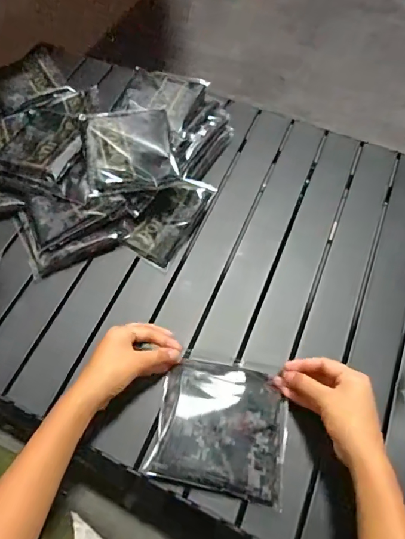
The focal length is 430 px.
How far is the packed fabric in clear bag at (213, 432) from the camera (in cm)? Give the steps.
Endpoints: (159, 413), (285, 443)
True size ≈ 14.5 cm
Apparent size = √((285 - 159)² + (443 - 413)²) = 130 px
Depth = focal length · true size / apparent size = 430 · 14.5 / 130 = 48.0 cm
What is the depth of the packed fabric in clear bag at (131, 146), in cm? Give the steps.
Endpoints: (85, 158), (175, 158)
True size ≈ 12.9 cm
Apparent size = 175 - 85 = 90 px
Depth = focal length · true size / apparent size = 430 · 12.9 / 90 = 61.6 cm
